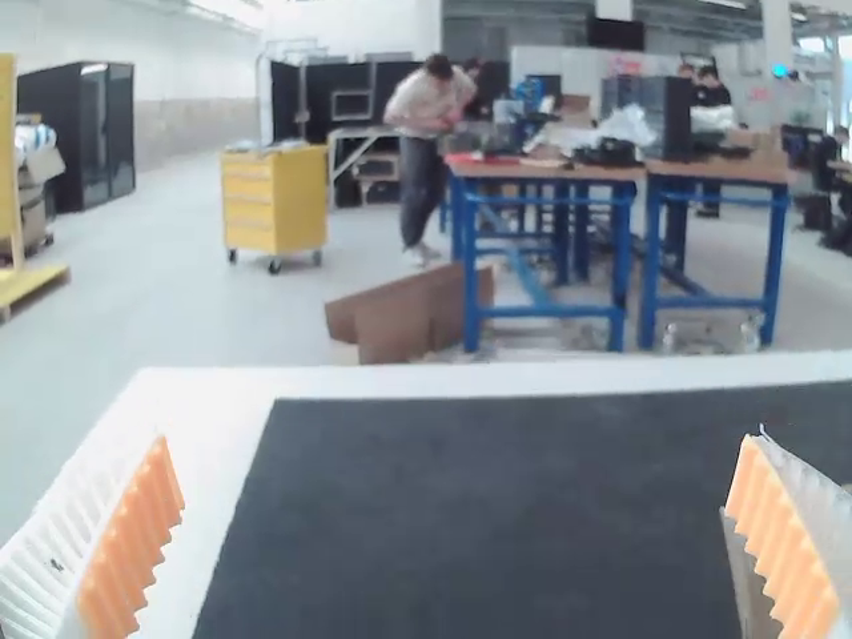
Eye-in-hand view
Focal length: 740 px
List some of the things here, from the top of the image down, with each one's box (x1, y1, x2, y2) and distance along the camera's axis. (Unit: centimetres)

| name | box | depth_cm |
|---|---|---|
| black monitor | [586, 15, 646, 52] | 688.2 |
| black cabinet | [17, 61, 136, 213] | 617.3 |
| black computer tower | [600, 76, 694, 161] | 288.4 |
| clear plastic bag | [532, 104, 656, 156] | 313.3 |
| clear plastic bag | [691, 105, 738, 133] | 325.1 |
| yellow tool cabinet | [221, 145, 327, 274] | 432.1 |
| brown cardboard box | [19, 148, 65, 186] | 530.4 |
| black office chair | [793, 152, 832, 233] | 654.2 |
| blue workbench | [442, 161, 643, 353] | 310.8 |
| blue workbench | [638, 161, 789, 350] | 308.0 |
| brown cardboard box | [325, 264, 494, 365] | 300.9 |
| yellow wooden pallet | [0, 265, 71, 323] | 392.1 |
| black mat | [194, 383, 852, 639] | 72.6 |

